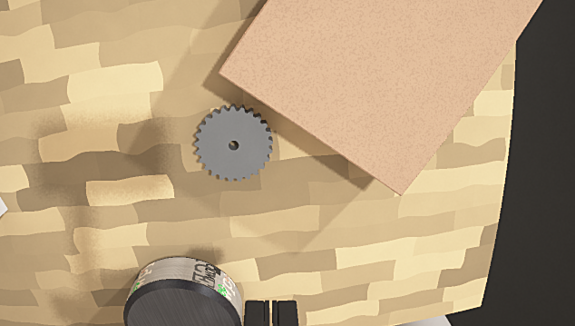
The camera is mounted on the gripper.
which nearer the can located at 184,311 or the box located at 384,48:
The box.
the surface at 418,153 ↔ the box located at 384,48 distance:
6 cm.
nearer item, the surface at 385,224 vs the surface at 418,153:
The surface at 418,153.
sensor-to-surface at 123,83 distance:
23 cm.
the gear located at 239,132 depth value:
24 cm.
